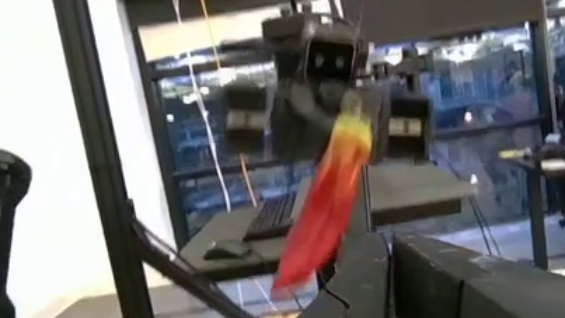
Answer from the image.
Query: Give me the depth of the point at <21, 51>.
1) 3.07 m 2) 5.62 m 3) 1.68 m
Result: 1
Query: Does the point at <28, 252> sit beyond the 2 m mark from the camera?
1) Yes 2) No
Result: 1
Query: how far away is the point at <454, 160> from the camera in this shot
1) 1.59 m 2) 16.52 m 3) 3.48 m 4) 7.58 m
Result: 3
Query: With the point at <2, 217> as zero, what's the depth of the point at <181, 125>?
1) 2.96 m 2) 1.42 m
Result: 1
Query: What is the distance between the camera and the point at <239, 177>?
1) 31.55 m 2) 3.70 m 3) 15.45 m 4) 7.56 m
Result: 2
